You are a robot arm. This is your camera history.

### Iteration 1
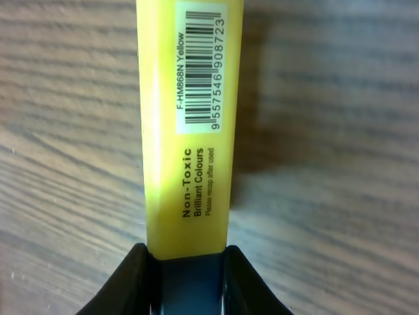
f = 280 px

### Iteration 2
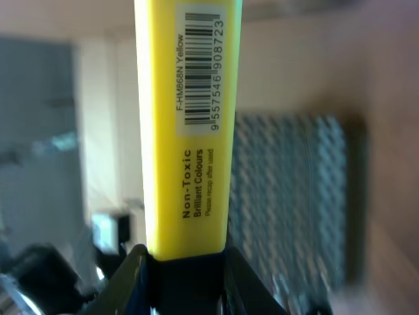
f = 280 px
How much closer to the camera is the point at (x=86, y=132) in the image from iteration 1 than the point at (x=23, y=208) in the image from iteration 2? 262.3 centimetres
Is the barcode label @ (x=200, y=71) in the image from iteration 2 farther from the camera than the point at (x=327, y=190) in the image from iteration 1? no

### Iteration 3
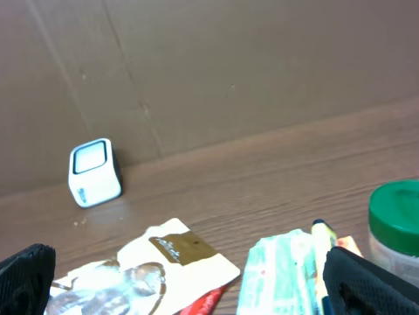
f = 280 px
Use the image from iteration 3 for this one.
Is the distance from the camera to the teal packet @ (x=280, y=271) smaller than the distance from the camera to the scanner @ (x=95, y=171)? yes
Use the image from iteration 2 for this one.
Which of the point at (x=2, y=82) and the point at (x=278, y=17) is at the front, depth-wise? the point at (x=278, y=17)
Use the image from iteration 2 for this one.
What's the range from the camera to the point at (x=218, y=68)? 7.2 centimetres
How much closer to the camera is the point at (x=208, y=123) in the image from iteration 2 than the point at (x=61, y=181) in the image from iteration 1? 6.9 centimetres
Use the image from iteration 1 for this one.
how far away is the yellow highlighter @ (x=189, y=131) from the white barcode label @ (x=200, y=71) 1.5 centimetres
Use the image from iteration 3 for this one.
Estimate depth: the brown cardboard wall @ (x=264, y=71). 57.8 centimetres
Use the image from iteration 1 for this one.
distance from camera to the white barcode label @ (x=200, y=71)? 7.0 centimetres
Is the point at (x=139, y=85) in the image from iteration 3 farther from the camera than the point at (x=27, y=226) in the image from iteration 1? yes
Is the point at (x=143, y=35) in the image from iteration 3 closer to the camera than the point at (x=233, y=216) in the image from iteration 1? no
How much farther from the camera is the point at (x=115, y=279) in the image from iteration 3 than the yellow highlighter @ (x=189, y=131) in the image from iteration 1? 25.0 centimetres
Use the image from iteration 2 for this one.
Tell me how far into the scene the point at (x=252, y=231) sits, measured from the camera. 57.3 centimetres
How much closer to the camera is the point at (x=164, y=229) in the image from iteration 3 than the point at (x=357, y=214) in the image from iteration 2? 12.9 centimetres
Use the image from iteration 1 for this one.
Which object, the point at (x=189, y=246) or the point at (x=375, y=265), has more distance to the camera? the point at (x=375, y=265)
